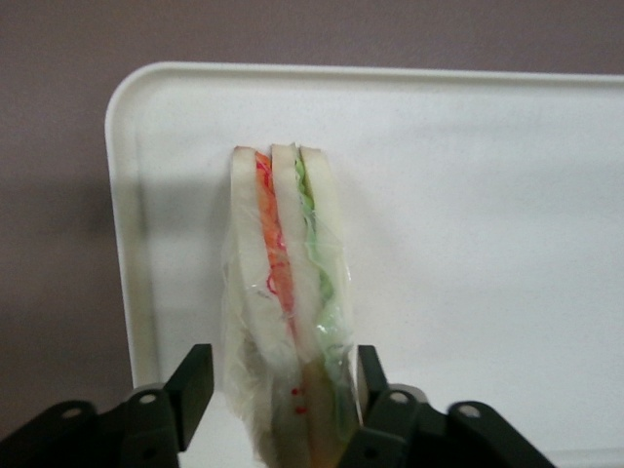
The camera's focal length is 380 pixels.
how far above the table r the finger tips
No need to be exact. ~6 cm
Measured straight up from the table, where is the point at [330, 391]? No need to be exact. ~9 cm
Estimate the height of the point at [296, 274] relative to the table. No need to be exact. ~7 cm
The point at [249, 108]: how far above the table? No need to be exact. ~0 cm
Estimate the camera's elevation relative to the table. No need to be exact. ~21 cm
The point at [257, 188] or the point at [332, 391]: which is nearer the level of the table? The point at [257, 188]
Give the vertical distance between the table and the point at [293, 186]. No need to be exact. ~5 cm
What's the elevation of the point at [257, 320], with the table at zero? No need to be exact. ~8 cm
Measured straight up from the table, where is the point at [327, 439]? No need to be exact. ~9 cm
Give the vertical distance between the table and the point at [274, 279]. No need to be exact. ~7 cm
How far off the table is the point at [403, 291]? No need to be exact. ~0 cm
